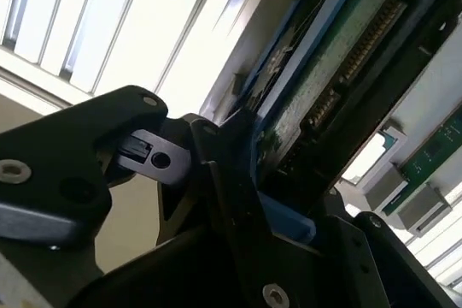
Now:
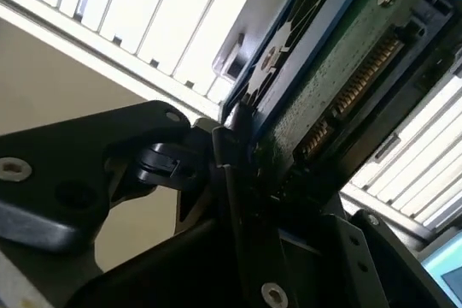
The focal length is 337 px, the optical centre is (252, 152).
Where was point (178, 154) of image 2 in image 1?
moved
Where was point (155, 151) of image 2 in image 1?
moved
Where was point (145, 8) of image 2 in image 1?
[102, 39]
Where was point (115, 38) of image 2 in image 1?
[64, 78]
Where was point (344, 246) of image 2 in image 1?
on the gripper
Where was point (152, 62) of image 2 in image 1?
hidden
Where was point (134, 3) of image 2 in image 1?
[86, 33]
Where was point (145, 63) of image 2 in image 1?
hidden
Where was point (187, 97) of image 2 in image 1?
hidden
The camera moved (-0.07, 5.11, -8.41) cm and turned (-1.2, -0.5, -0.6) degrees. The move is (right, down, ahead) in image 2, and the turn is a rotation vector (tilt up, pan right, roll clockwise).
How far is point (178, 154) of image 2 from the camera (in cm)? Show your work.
Match in image 1: it moved, so can't triangulate
Estimated depth ≈ 10.2 cm
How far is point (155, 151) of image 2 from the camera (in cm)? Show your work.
Match in image 1: it moved, so can't triangulate
Estimated depth ≈ 9.9 cm
